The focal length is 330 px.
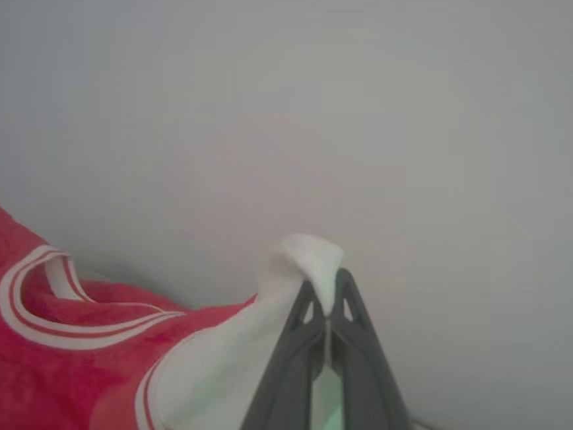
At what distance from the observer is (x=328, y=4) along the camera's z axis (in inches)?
9.59

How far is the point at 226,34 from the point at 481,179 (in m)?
0.24

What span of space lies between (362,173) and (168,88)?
198mm

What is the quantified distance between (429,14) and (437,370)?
35.2 centimetres

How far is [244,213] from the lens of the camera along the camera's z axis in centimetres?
34.8

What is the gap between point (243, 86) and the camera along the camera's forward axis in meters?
0.29

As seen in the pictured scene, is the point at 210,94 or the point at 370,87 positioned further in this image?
the point at 210,94

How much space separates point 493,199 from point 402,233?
8.2 centimetres

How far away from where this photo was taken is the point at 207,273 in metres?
0.40

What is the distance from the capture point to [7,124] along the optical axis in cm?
40.9

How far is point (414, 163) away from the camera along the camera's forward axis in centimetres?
26.9

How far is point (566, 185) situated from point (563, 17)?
121 millimetres

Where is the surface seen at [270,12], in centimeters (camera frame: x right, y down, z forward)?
(-1.2, -16.0, 26.0)

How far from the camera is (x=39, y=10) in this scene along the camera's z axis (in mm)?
329

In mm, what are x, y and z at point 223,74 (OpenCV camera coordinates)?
(-55, -124, 295)

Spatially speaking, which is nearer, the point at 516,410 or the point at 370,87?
the point at 370,87

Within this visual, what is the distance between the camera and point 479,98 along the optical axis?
232mm

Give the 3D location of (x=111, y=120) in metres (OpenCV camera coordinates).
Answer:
(-0.180, -0.097, 0.355)

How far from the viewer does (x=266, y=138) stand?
0.31 meters

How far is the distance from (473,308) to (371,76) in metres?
0.24

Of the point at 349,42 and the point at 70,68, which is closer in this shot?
the point at 349,42
